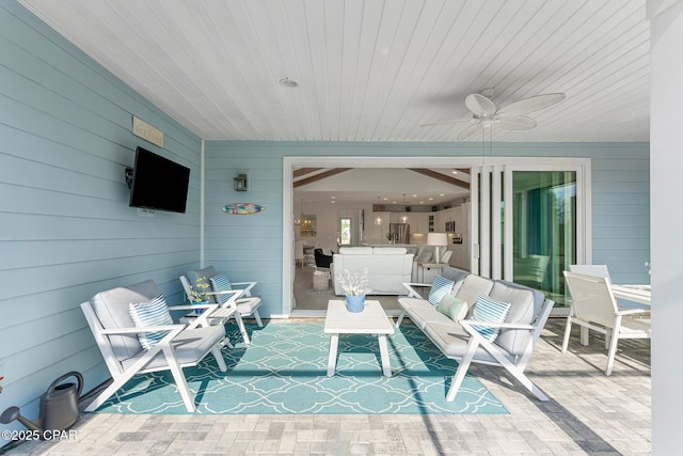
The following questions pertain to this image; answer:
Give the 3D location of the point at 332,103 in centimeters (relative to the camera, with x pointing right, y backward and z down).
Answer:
(-10, -372, -135)

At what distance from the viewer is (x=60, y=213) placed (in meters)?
2.49

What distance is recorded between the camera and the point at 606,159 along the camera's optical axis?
5.15m

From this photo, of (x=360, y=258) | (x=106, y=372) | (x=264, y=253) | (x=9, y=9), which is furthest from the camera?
(x=360, y=258)

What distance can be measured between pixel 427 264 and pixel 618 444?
544 centimetres

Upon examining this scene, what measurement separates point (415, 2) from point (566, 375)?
333 cm

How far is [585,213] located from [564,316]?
5.23ft

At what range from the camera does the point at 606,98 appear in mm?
3580

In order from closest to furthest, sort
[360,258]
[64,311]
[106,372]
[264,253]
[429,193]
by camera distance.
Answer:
[64,311] < [106,372] < [264,253] < [360,258] < [429,193]

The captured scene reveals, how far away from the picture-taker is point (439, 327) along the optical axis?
10.4 feet

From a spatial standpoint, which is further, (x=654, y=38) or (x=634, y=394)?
(x=634, y=394)

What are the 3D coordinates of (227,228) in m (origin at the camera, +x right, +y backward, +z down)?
(-1.70, -5.12, 0.00)

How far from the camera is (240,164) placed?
514cm

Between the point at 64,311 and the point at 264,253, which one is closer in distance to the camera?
the point at 64,311

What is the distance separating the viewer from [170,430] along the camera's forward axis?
88.4 inches

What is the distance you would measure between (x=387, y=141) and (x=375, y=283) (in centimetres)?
279

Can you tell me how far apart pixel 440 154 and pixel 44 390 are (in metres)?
5.07

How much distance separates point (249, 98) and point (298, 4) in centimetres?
163

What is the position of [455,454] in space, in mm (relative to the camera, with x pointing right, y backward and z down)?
(670, -2023, 1334)

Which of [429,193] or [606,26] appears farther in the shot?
[429,193]

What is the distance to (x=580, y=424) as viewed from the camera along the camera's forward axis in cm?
235

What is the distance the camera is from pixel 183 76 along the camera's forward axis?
309 centimetres

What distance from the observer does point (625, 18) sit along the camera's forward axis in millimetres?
2264
